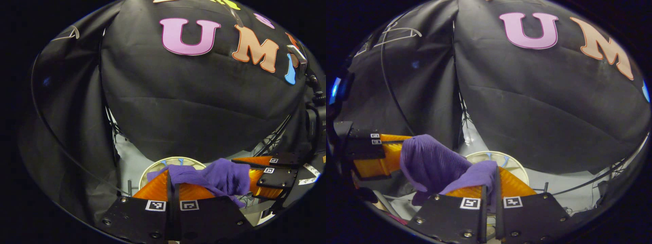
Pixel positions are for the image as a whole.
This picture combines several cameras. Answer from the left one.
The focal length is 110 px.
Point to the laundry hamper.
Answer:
[155,168]

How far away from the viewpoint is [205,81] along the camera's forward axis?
44.1 centimetres

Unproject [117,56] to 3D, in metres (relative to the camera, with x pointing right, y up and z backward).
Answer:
(-0.251, 0.388, -0.442)

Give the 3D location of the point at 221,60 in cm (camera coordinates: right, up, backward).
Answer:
(25.7, 32.1, -36.5)

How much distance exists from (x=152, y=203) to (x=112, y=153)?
2.325ft

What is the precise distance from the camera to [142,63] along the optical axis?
1.466ft

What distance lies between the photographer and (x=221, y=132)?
0.589 m

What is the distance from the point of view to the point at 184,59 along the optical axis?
0.406 m

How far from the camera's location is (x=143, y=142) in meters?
0.725

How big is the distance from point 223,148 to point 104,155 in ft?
2.661

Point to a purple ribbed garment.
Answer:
(226, 176)

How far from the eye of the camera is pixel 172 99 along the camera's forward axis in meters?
0.513

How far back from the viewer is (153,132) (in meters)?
0.648

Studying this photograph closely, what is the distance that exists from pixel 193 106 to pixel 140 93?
272 mm

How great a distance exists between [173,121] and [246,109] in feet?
1.420

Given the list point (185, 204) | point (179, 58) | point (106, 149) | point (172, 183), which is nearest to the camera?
point (185, 204)

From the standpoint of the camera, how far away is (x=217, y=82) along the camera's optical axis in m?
0.431

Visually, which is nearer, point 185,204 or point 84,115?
point 185,204

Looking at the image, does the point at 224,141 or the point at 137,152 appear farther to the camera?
the point at 137,152
